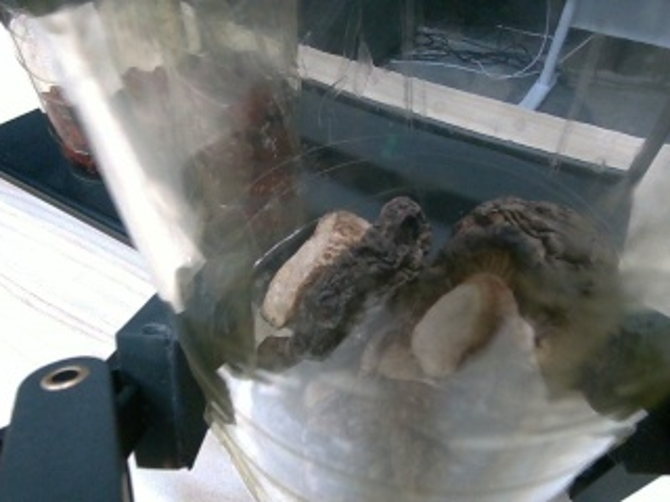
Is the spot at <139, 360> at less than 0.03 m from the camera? No.
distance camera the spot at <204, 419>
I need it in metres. 0.077 m.
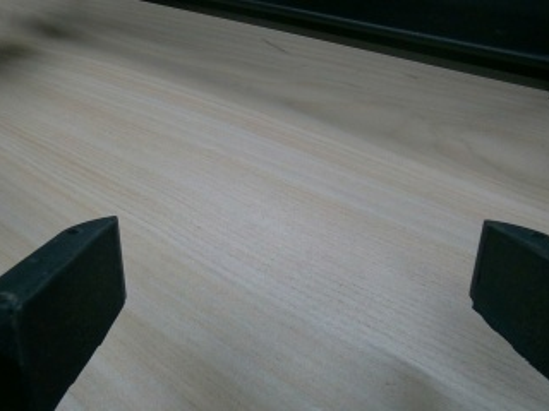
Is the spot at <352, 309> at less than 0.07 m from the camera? No.
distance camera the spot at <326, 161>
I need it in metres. 0.173 m.
